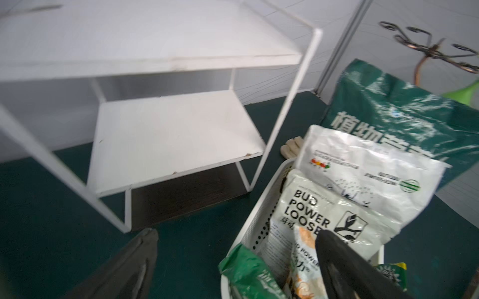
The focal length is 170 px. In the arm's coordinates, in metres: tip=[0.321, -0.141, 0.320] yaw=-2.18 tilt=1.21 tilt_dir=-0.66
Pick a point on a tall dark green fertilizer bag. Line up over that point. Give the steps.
Tall dark green fertilizer bag: pixel (381, 109)
Where the gripper would land: (214, 286)
Offset right in the picture ≈ 0.220 m
Offset up in the picture ≈ 0.178 m
Picture right, in the arm's axes = (cos(yaw), sin(yaw)) = (cos(-2.18), sin(-2.18)) = (-0.572, -0.820)
Picture up, in the arm's axes = (-sin(yaw), cos(yaw)) = (0.820, -0.572)
Move = offset right · picture right + offset up · picture up = 0.220 · (-0.572, -0.820) + 0.178 · (0.820, -0.572) = (0.020, -0.282) m
New position = tip + move = (0.321, -0.141) + (0.020, -0.282) = (0.341, -0.423) m
Length of the move = √(0.020² + (-0.282)²) = 0.283 m
Lined up before moving (within 0.02 m)? 0.283 ≥ 0.02, so no
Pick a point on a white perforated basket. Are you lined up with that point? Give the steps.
White perforated basket: pixel (258, 229)
Where the gripper would land: (214, 286)
Offset right in the picture ≈ 0.094 m
Offset up in the picture ≈ 0.100 m
Picture right, in the arm's axes = (cos(yaw), sin(yaw)) = (cos(-2.18), sin(-2.18)) = (-0.572, -0.820)
Picture up, in the arm's axes = (-sin(yaw), cos(yaw)) = (0.820, -0.572)
Move = offset right · picture right + offset up · picture up = 0.094 · (-0.572, -0.820) + 0.100 · (0.820, -0.572) = (0.028, -0.134) m
New position = tip + move = (0.321, -0.141) + (0.028, -0.134) = (0.349, -0.275) m
Length of the move = √(0.028² + (-0.134)²) = 0.137 m
Lined up (within 0.02 m)? 0.137 ≥ 0.02, so no
